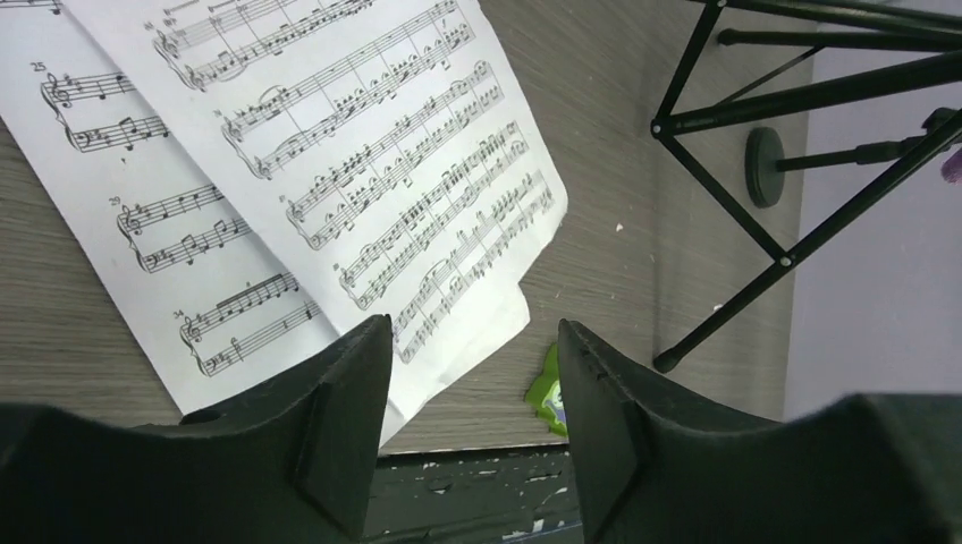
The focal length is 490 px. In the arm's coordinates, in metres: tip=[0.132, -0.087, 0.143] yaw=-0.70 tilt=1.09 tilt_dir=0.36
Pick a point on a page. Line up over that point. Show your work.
Page: at (342, 107)
Spot straight below the gripper: (296, 311)
Offset right in the picture ~ 0.022 m
Offset up in the picture ~ 0.109 m
Picture right, in the arm's axes = (cos(yaw), sin(yaw)) = (cos(-0.70), sin(-0.70)) = (0.765, -0.644)
Picture up, in the arm's axes = (-sin(yaw), cos(yaw)) = (0.644, 0.765)
Move = offset right * picture right + offset up * picture up = 0.022 * (0.765, -0.644) + 0.109 * (0.644, 0.765) = (0.087, 0.069) m
Goal = tip + move = (0.132, -0.087) + (0.087, 0.069) = (0.219, -0.018) m
Length of the move = sqrt(0.087**2 + 0.069**2) = 0.111 m
Lined up before the move (within 0.02 m)? 0.111 >= 0.02, so no
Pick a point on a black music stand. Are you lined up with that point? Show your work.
Black music stand: at (906, 28)
Spot straight below the gripper: (296, 311)
Offset right in the picture ~ 0.271 m
Offset up in the picture ~ 0.163 m
Picture right, in the arm's axes = (cos(yaw), sin(yaw)) = (cos(-0.70), sin(-0.70)) = (0.765, -0.644)
Picture up, in the arm's axes = (-sin(yaw), cos(yaw)) = (0.644, 0.765)
Move = offset right * picture right + offset up * picture up = 0.271 * (0.765, -0.644) + 0.163 * (0.644, 0.765) = (0.312, -0.050) m
Goal = tip + move = (0.132, -0.087) + (0.312, -0.050) = (0.444, -0.137) m
Length of the move = sqrt(0.312**2 + (-0.050)**2) = 0.316 m
Lined up (within 0.02 m)? 0.316 >= 0.02, so no
